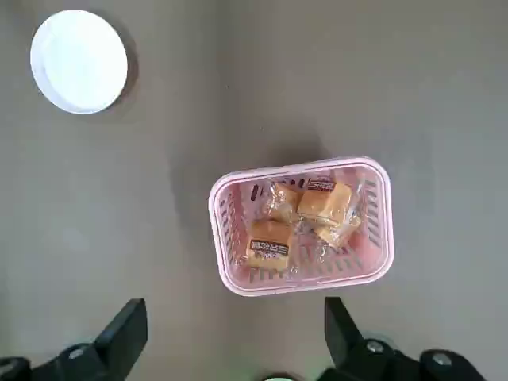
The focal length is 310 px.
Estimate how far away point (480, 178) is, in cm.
59.5
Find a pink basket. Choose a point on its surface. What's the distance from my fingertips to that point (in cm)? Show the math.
Where the fingertips would meet: at (238, 299), depth ≈ 15.6 cm
Pink basket: at (218, 231), depth ≈ 47.3 cm
Forward = object depth − fingertip depth = 47.3 − 15.6 = 31.7 cm
Right of the fingertips ≈ -4.7 cm
Down from the fingertips ≈ 0.6 cm
Straight-line distance = √(forward² + right² + down²) = √(31.7² + (-4.7)² + 0.6²) = 32.1 cm
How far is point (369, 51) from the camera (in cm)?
56.3
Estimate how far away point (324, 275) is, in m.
0.478
